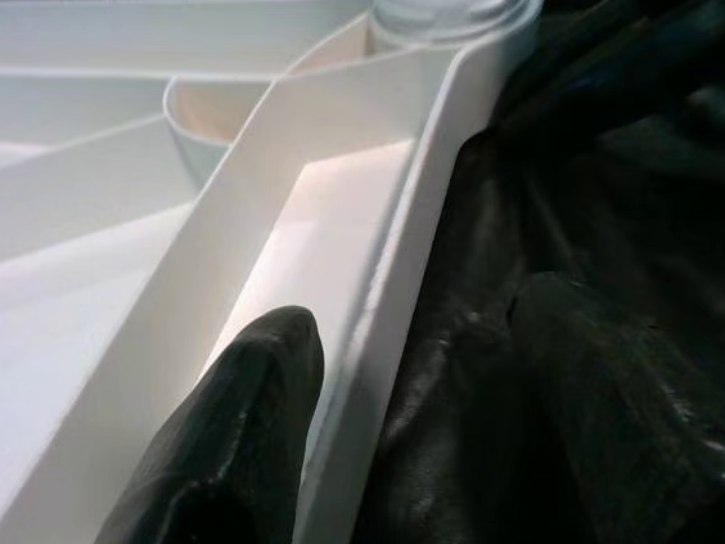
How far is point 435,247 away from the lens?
13.9 cm

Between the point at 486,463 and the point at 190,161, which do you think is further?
the point at 190,161

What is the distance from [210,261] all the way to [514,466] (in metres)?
0.093

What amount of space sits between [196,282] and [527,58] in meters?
0.121

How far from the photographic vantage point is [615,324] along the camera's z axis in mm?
74

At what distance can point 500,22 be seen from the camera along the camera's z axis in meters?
0.153

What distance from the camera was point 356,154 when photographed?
172 mm

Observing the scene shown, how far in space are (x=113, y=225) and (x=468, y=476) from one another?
5.77 inches

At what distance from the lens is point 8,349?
6.29 inches

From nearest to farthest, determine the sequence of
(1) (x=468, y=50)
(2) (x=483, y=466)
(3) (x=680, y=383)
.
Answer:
1. (3) (x=680, y=383)
2. (2) (x=483, y=466)
3. (1) (x=468, y=50)

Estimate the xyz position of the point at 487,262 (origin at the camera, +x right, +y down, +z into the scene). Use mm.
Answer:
(32, -2, 133)

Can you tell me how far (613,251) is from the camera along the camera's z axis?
0.440 ft

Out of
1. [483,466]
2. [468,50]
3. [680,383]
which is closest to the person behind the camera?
[680,383]

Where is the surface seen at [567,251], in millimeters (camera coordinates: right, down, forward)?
(53, -5, 132)

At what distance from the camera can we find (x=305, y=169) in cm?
17.4

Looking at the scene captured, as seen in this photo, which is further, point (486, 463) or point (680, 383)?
point (486, 463)

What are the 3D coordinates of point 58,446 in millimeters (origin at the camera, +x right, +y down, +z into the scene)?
(-57, 33, 98)

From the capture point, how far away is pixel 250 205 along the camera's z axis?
0.152 metres

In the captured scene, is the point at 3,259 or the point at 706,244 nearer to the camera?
the point at 706,244

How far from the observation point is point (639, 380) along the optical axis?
0.064 meters

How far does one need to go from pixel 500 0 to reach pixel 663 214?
0.257 ft

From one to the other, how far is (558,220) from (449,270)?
34 mm

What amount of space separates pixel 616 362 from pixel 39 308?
171 millimetres
